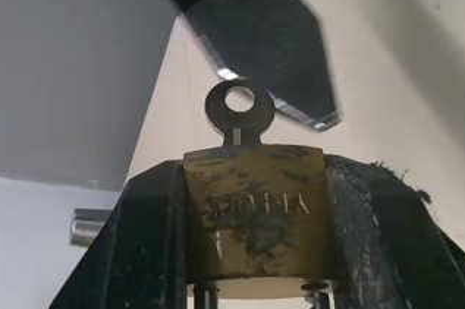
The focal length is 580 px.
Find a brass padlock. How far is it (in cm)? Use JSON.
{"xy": [258, 198], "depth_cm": 8.9}
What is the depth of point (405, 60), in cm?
20.3
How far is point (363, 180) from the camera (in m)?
0.080
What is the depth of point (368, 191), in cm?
7.7
